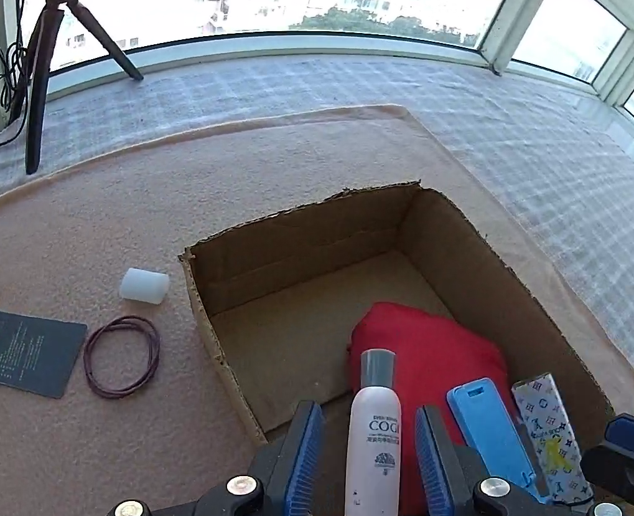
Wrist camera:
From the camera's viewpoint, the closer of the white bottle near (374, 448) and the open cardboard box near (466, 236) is the white bottle.
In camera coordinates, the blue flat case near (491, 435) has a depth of 6 inches.
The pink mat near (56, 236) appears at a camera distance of 10 inches.
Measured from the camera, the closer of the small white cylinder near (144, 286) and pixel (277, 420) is pixel (277, 420).
